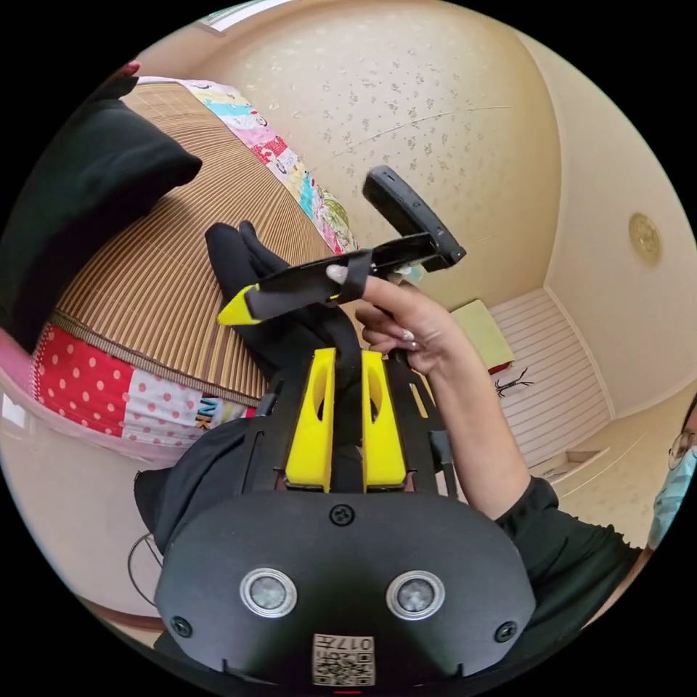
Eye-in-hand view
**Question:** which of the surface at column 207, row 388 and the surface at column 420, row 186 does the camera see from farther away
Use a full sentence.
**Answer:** Measured from the camera, the farther of the surface at column 207, row 388 and the surface at column 420, row 186 is the surface at column 420, row 186.

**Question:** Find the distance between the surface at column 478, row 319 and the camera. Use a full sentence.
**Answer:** The surface at column 478, row 319 lies at roughly 296 cm from the camera.

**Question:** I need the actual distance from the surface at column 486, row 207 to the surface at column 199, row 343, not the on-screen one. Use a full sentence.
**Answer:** The distance separating the surface at column 486, row 207 and the surface at column 199, row 343 is roughly 292 cm.

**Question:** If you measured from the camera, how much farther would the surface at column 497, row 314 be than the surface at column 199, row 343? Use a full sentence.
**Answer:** Subtracting the depth of the surface at column 199, row 343 from that of the surface at column 497, row 314 gives 290 cm.

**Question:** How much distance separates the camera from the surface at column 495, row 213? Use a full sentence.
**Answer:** The surface at column 495, row 213 sits 178 cm from the camera.

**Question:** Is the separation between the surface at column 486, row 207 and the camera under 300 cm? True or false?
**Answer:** true

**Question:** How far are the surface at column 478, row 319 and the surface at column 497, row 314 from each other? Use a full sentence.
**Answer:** Going straight from the surface at column 478, row 319 to the surface at column 497, row 314 covers 62 cm.

